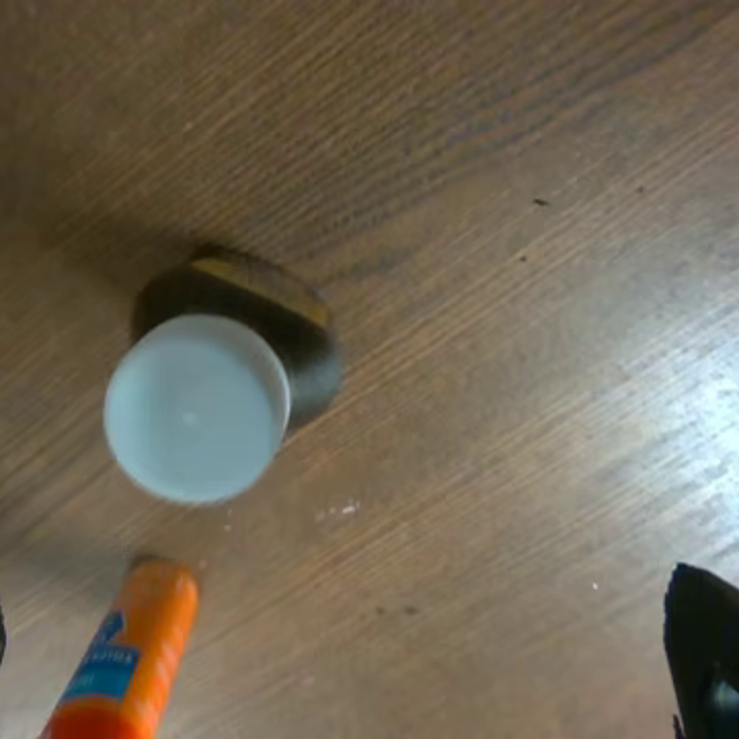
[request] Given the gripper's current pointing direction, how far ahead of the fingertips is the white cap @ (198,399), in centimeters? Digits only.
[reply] 2
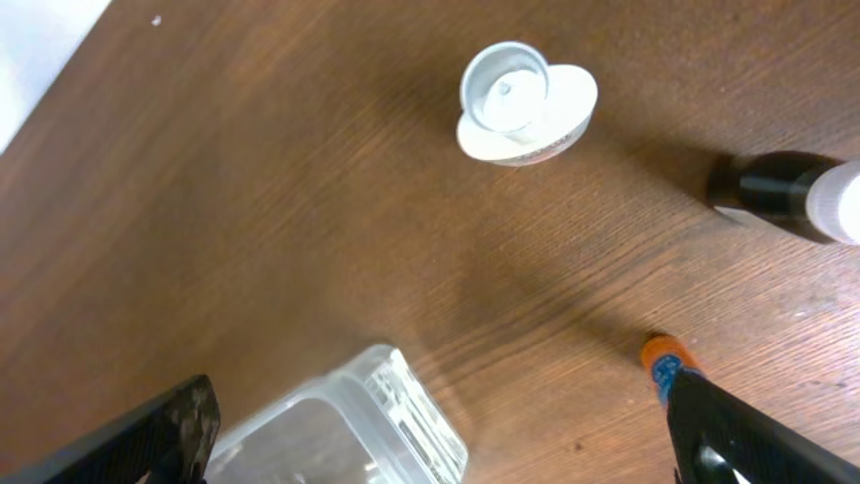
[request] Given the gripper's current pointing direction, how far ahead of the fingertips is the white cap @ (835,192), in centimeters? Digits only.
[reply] 7
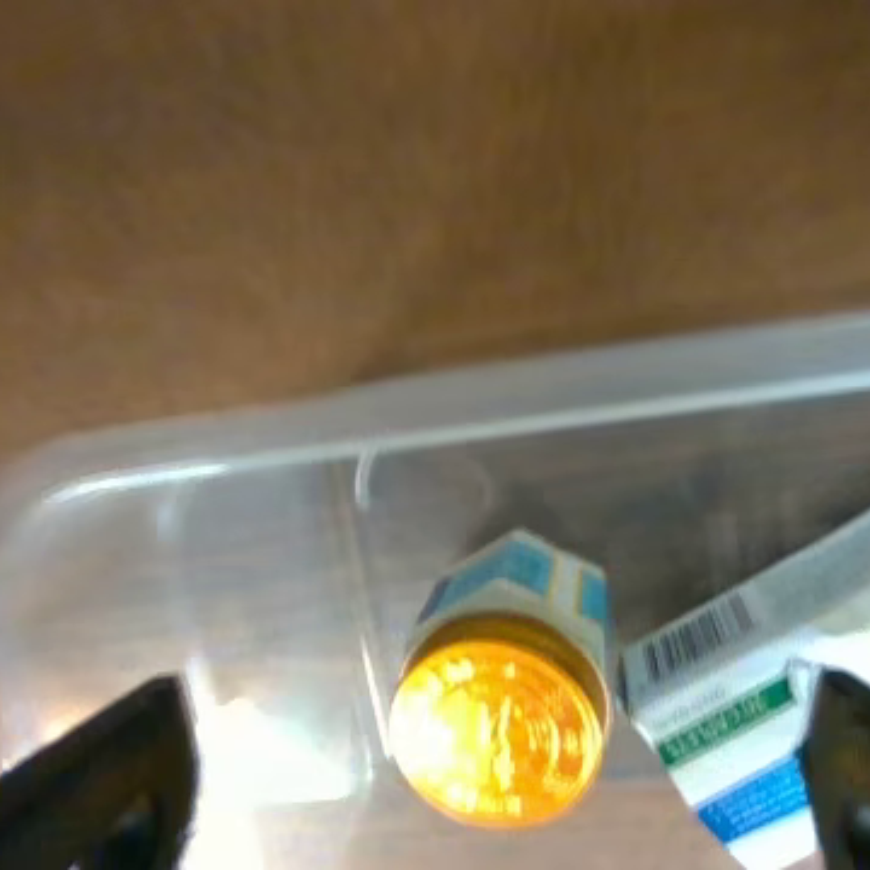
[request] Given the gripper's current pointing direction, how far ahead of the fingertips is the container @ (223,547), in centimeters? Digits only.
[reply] 10
